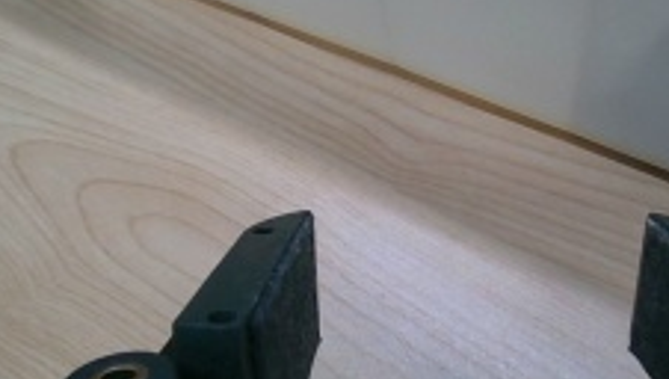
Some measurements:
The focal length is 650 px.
Quick one: depth of pixel 327,297?
A. 9.7 cm
B. 6.4 cm
C. 4.2 cm
D. 14.6 cm
-> D
Say how far pixel 640,111 is from pixel 259,350.
A. 7.6 cm
B. 11.5 cm
C. 17.3 cm
-> B
How far from the camera would you say pixel 640,111 is?
A. 14.5 cm
B. 29.8 cm
-> A
